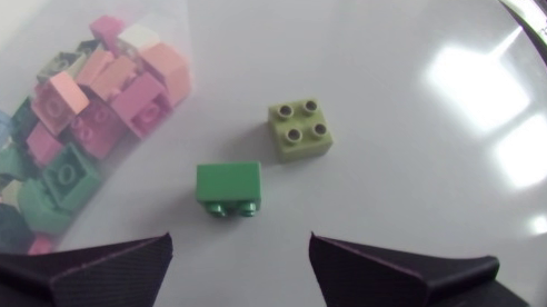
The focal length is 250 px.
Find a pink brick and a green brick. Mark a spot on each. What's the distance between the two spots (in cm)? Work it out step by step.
Pink brick: at (142, 106), depth: about 13.6 cm
Green brick: at (300, 132), depth: about 13.5 cm
Gap in the image plane: about 9.2 cm
Depth gap = 13.6 - 13.5 = 0.1 cm
Distance = sqrt(gap in the image plane^2 + depth gap^2) = sqrt(9.2^2 + 0.1^2) = 9.2 cm
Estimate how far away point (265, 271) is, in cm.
13.7
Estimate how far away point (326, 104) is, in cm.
16.5
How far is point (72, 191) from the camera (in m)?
0.133
